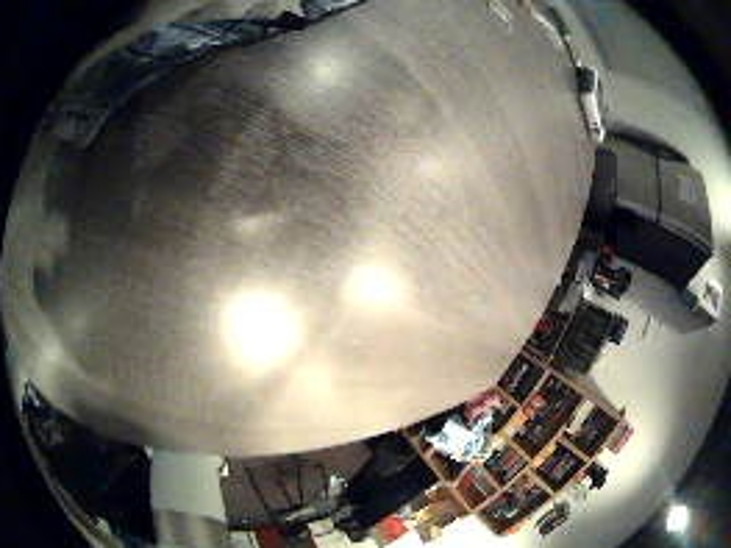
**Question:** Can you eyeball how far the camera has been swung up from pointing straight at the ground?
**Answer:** 33 degrees.

